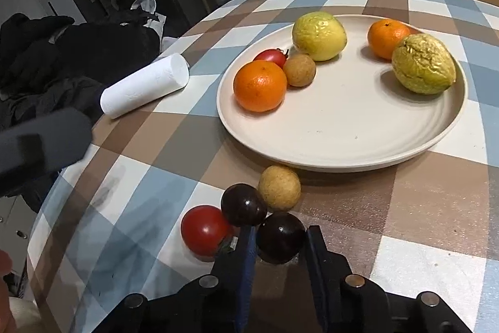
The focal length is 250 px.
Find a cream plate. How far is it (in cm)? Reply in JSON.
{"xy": [354, 118], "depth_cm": 17.2}
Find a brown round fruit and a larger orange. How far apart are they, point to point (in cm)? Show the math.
Brown round fruit: at (300, 67), depth ~ 18.6 cm
Larger orange: at (259, 83), depth ~ 17.4 cm
Offset across the image ~ 3.7 cm
Depth offset = 18.6 - 17.4 = 1.2 cm
Straight-line distance = sqrt(offset across the image**2 + depth offset**2) = sqrt(3.7**2 + 1.2**2) = 3.9 cm
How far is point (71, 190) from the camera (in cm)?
23.9
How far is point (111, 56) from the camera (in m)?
0.487
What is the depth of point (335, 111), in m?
0.181
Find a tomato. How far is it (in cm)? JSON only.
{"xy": [203, 227], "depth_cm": 12.7}
